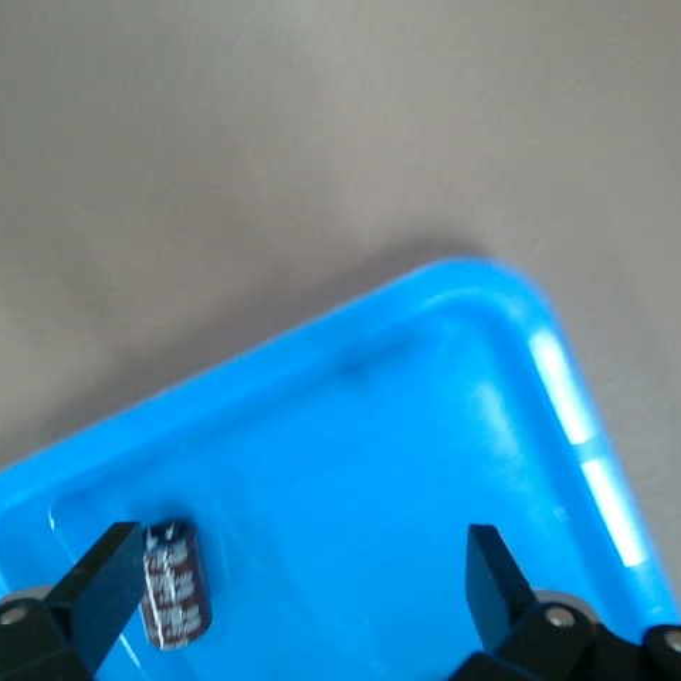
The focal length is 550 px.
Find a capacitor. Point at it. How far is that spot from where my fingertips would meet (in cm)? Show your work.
Where the fingertips would meet: at (304, 554), depth ≈ 16.4 cm
Capacitor: at (176, 583), depth ≈ 23.4 cm
Ahead = object depth − fingertip depth = 23.4 − 16.4 = 7.0 cm
Right of the fingertips ≈ -5.9 cm
Down from the fingertips ≈ 3.9 cm
Straight-line distance = √(ahead² + right² + down²) = √(7.0² + (-5.9)² + 3.9²) = 10.0 cm
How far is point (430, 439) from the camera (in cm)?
23.6
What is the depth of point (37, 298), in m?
0.240
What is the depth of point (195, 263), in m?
0.232
